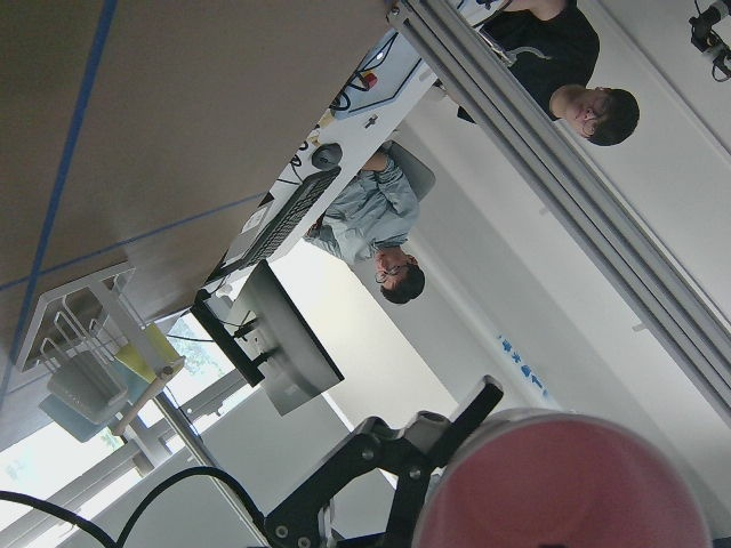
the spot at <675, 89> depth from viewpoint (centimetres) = 213
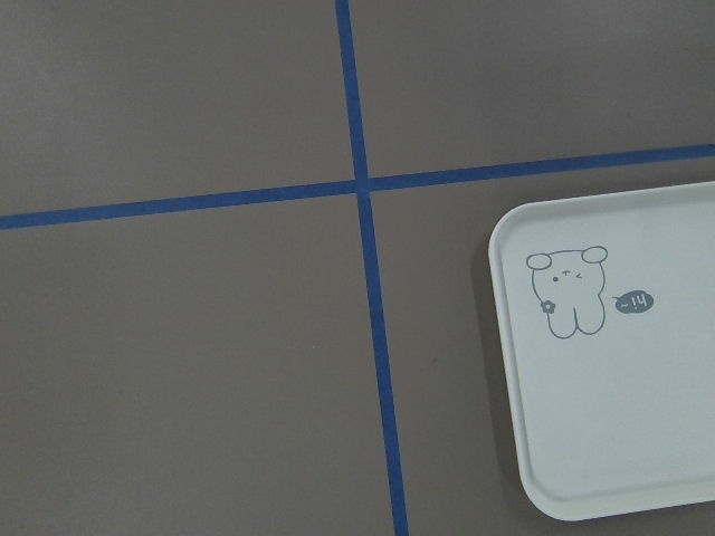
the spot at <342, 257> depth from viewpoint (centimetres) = 38
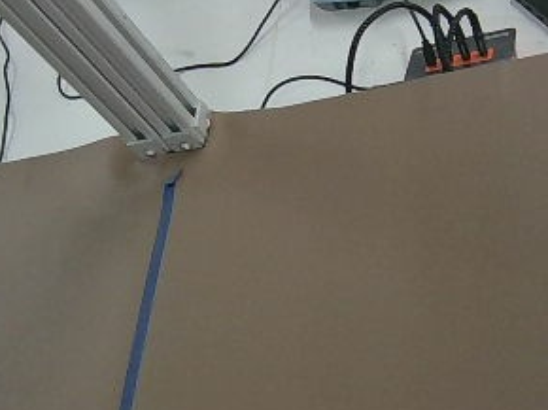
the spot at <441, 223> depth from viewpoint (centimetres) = 56
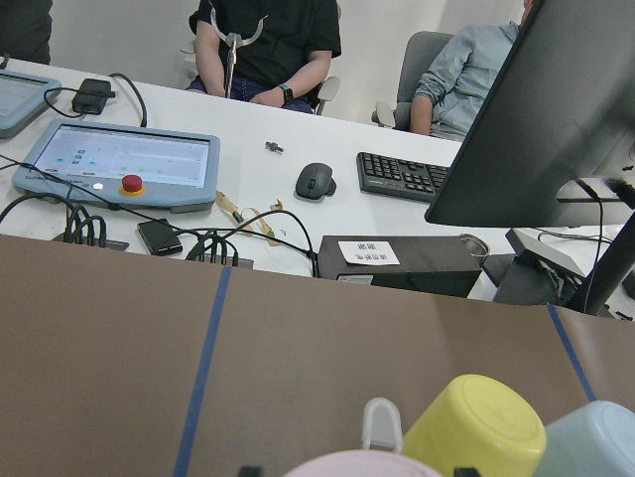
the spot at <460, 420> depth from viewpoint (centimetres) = 24
